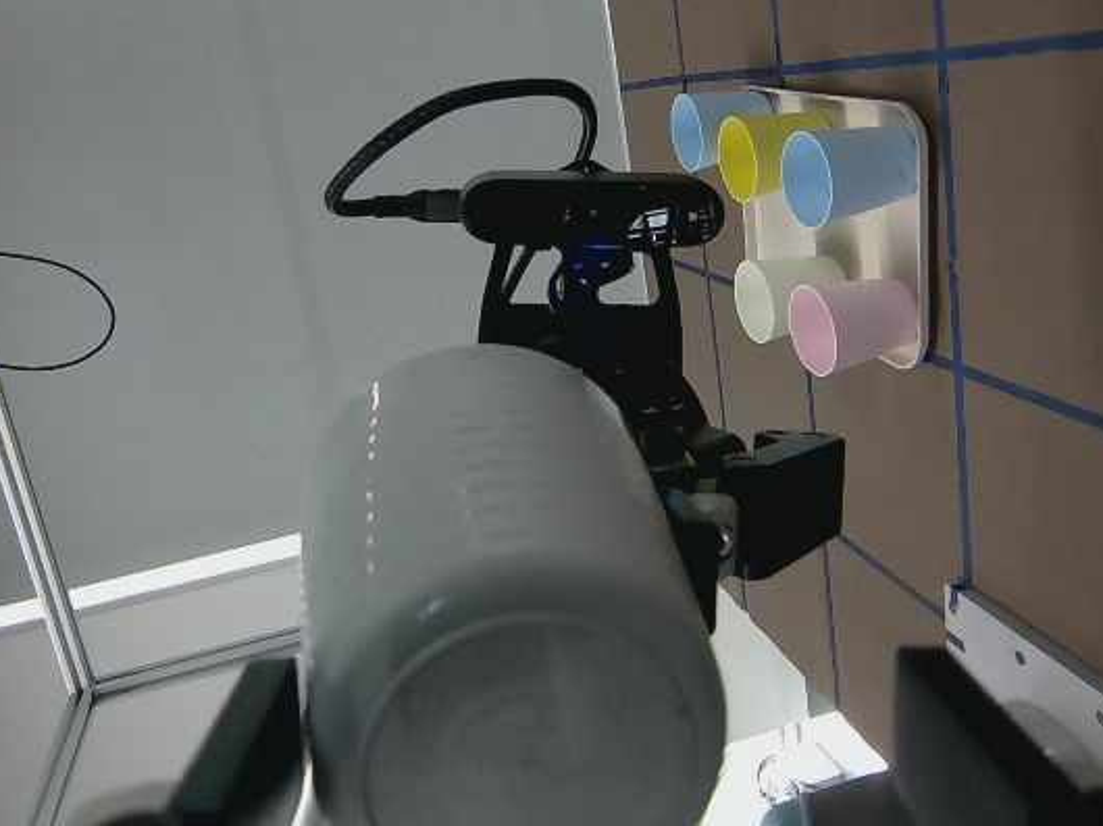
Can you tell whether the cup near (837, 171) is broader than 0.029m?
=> yes
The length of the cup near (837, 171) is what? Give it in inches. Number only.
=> 4.0
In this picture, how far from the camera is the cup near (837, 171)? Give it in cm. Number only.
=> 71.2
